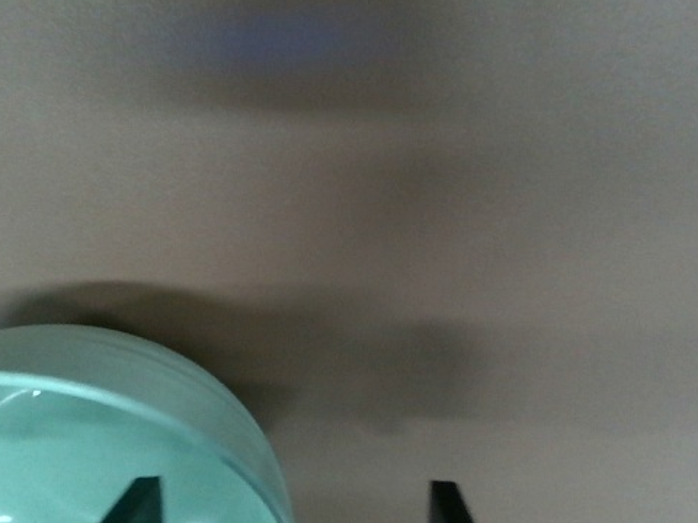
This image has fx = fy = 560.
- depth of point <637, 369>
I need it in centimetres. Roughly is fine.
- The camera is 18 centimetres from point <637, 369>.
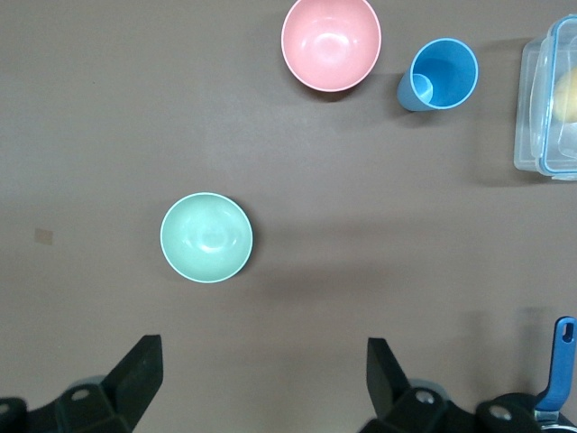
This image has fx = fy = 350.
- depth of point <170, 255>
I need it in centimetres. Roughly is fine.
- The camera is 52 centimetres from point <170, 255>.
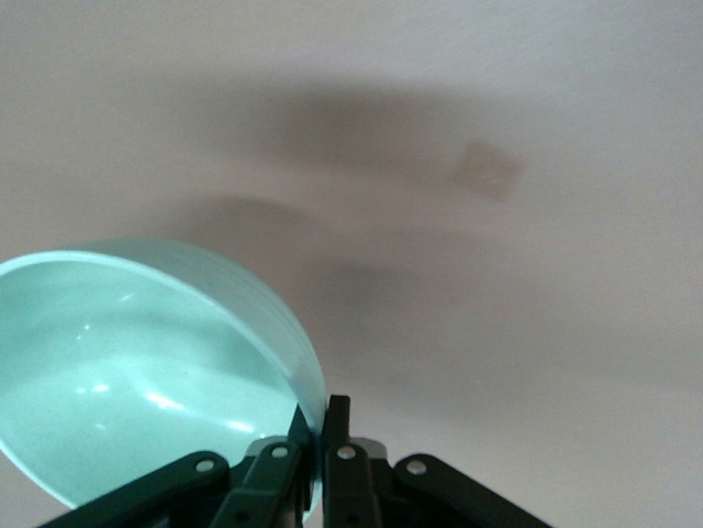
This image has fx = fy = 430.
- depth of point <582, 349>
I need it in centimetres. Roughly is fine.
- The camera is 24 centimetres from point <582, 349>.
